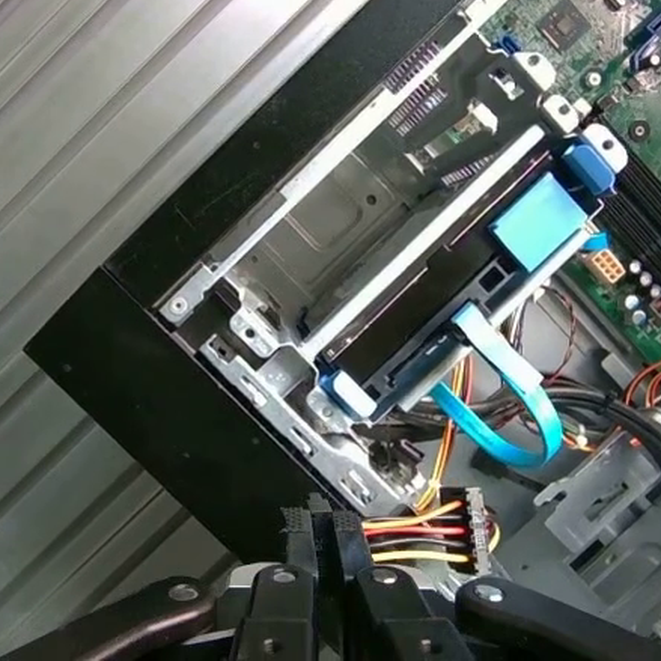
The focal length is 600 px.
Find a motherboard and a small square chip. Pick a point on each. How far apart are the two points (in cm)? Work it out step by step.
Motherboard: at (652, 39), depth ≈ 31.5 cm
Small square chip: at (562, 24), depth ≈ 32.2 cm
Difference in the image plane ≈ 4.7 cm
Depth difference = 32.2 − 31.5 = 0.7 cm
Total distance = √(difference in the image plane² + depth difference²) = √(4.7² + 0.7²) = 4.8 cm
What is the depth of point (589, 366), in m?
0.354
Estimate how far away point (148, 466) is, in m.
0.180
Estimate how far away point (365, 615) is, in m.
0.104
